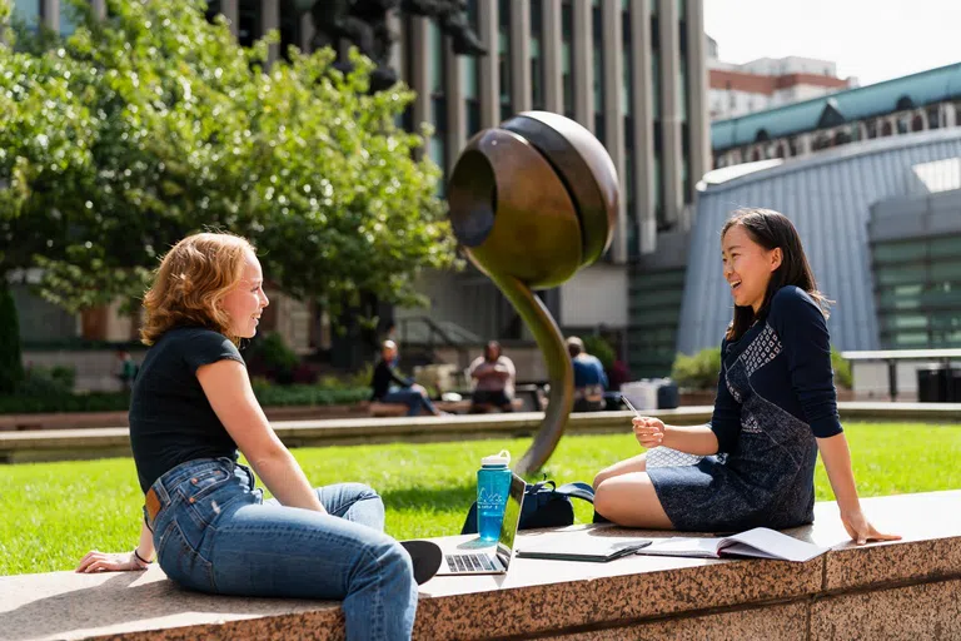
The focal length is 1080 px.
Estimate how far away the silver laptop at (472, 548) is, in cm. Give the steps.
Opposite edges: (512, 476), (511, 563)
Physical span ~ 28.9 cm
Apparent span = sqrt((512 - 511)**2 + (563 - 476)**2) = 87 px
Depth = focal length * physical span / apparent span = 1080 * 28.9 / 87 = 358.8 cm
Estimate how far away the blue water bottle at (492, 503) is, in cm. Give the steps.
Opposite edges: (494, 454), (494, 544)
Physical span ~ 33.0 cm
Apparent span = 544 - 454 = 90 px
Depth = focal length * physical span / apparent span = 1080 * 33.0 / 90 = 396.0 cm
